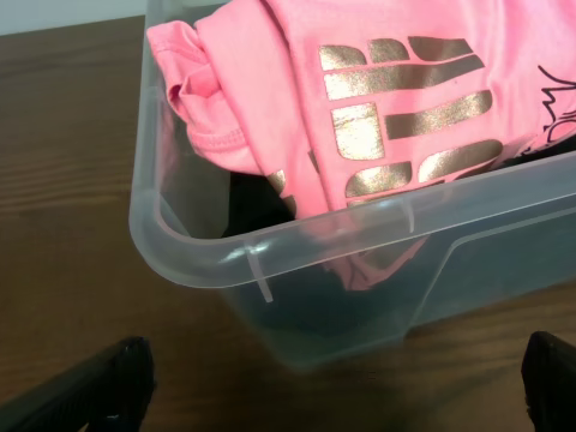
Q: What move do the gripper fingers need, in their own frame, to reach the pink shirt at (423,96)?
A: right 3.4 cm / up 5.0 cm / forward 7.3 cm
